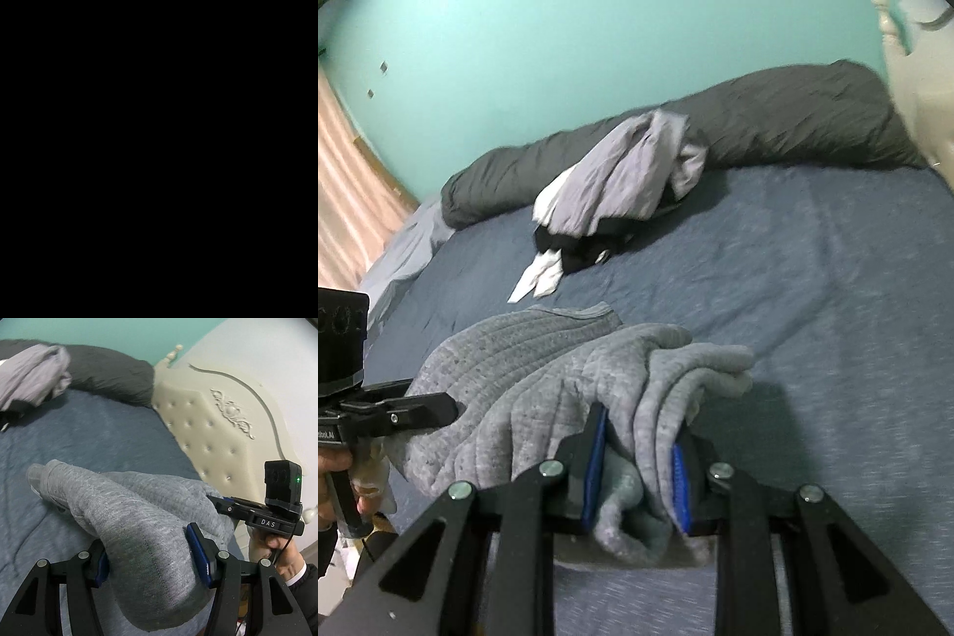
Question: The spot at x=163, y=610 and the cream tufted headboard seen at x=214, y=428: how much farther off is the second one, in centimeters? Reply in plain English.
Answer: How much farther the cream tufted headboard seen at x=214, y=428 is than the spot at x=163, y=610 from the camera: 68.5 centimeters.

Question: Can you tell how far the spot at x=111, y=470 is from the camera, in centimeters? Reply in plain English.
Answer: The depth of the spot at x=111, y=470 is 47.7 centimeters.

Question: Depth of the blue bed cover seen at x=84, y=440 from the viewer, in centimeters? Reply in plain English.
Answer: The image puts the blue bed cover seen at x=84, y=440 at a depth of 46.8 centimeters.

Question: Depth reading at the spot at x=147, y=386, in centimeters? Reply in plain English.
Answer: The spot at x=147, y=386 lies at roughly 77.9 centimeters from the camera.

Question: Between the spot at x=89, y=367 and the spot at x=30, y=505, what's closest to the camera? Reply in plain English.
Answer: Comparing how far the spot at x=89, y=367 and the spot at x=30, y=505 are from the camera, the nearer is the spot at x=30, y=505.

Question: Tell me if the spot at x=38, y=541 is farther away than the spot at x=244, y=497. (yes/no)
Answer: No

